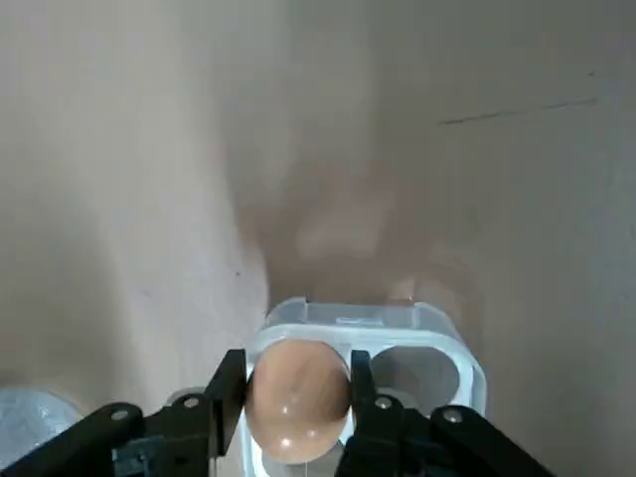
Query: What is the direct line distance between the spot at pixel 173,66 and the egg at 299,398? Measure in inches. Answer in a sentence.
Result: The distance from the spot at pixel 173,66 to the egg at 299,398 is 5.8 inches.
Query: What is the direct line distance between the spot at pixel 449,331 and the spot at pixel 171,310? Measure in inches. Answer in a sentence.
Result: The distance from the spot at pixel 449,331 to the spot at pixel 171,310 is 5.5 inches.
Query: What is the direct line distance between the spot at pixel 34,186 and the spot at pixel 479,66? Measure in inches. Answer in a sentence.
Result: The distance from the spot at pixel 34,186 to the spot at pixel 479,66 is 8.4 inches.
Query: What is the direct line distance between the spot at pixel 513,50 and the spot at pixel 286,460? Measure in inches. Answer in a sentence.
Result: The distance from the spot at pixel 513,50 to the spot at pixel 286,460 is 7.1 inches.
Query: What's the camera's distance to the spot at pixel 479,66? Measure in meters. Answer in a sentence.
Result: In camera coordinates, the spot at pixel 479,66 has a depth of 0.155 meters.
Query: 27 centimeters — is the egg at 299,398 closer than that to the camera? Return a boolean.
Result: true
